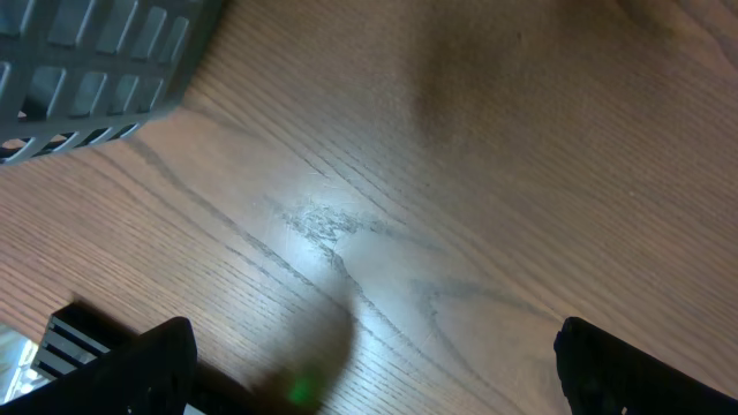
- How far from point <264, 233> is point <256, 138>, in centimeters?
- ~6.8 centimeters
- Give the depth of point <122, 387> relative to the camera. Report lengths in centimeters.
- ~7.0 centimeters
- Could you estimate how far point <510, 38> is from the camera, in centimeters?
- ~22.9 centimeters
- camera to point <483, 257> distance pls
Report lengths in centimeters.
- ~26.1 centimeters
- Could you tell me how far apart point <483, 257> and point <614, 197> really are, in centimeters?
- ~9.2 centimeters
